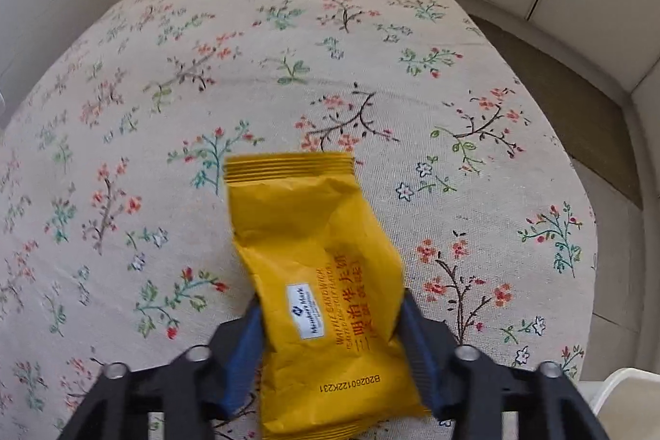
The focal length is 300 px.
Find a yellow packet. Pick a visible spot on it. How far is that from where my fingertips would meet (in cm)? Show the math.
Where the fingertips would meet: at (335, 306), depth ≈ 12.9 cm
Yellow packet: at (319, 285), depth ≈ 11.5 cm
Forward = object depth − fingertip depth = 11.5 − 12.9 = -1.4 cm
Right of the fingertips ≈ -0.6 cm
Down from the fingertips ≈ -1.3 cm
Total distance = √(forward² + right² + down²) = √((-1.4)² + (-0.6)² + (-1.3)²) = 2.0 cm
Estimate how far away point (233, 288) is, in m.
0.128
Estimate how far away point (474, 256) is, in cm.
13.4
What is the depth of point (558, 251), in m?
0.132
